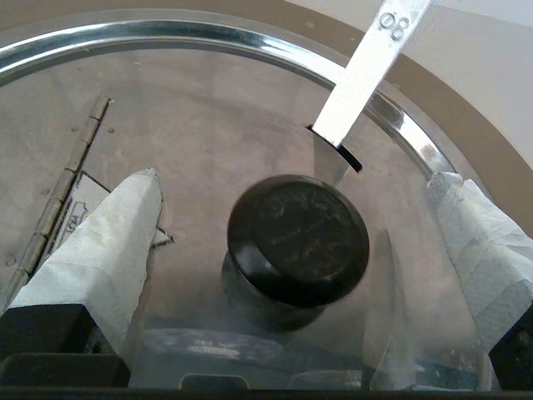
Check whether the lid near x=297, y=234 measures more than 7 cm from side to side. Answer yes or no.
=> no
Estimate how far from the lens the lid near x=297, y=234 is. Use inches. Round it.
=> 4 in
